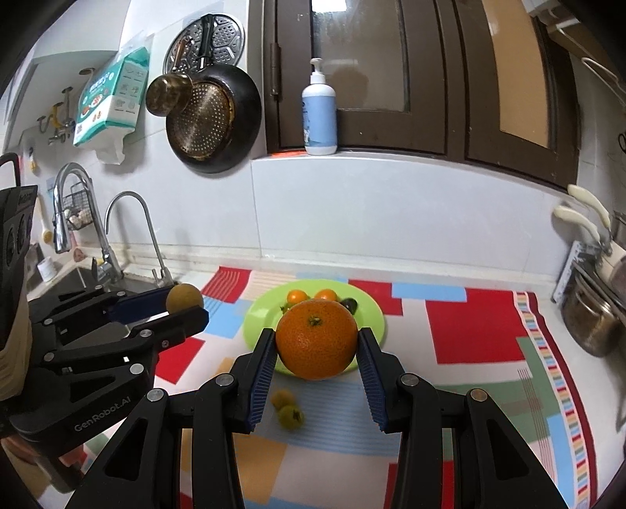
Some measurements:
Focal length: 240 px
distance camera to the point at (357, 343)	11 centimetres.
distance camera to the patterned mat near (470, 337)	33 centimetres.
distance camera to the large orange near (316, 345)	10 centimetres.
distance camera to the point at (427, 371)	29 centimetres.
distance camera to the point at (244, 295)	46 centimetres.
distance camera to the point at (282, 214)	45 centimetres.
